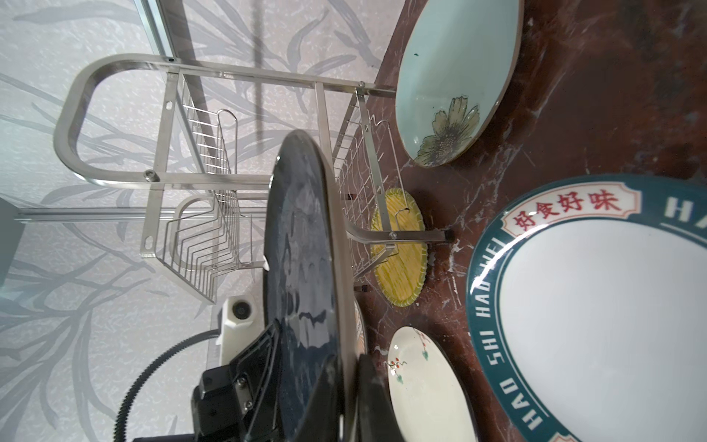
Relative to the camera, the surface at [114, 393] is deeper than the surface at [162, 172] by 423 mm.
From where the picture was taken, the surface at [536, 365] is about 208 mm away.
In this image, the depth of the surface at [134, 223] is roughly 849 mm.
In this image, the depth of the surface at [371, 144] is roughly 353 mm.
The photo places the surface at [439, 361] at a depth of 321 mm.
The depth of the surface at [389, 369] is 431 mm.
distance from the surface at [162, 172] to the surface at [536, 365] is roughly 379 mm
